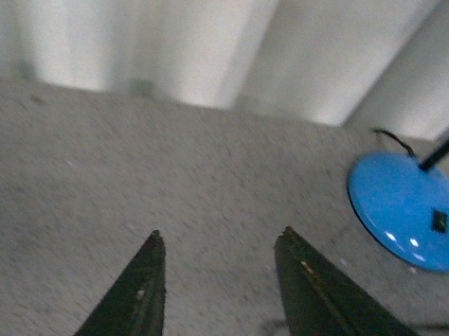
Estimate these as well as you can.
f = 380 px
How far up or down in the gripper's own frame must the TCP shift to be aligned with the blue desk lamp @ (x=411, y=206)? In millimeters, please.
Down: 157mm.
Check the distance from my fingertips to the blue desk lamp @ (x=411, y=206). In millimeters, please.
353mm.
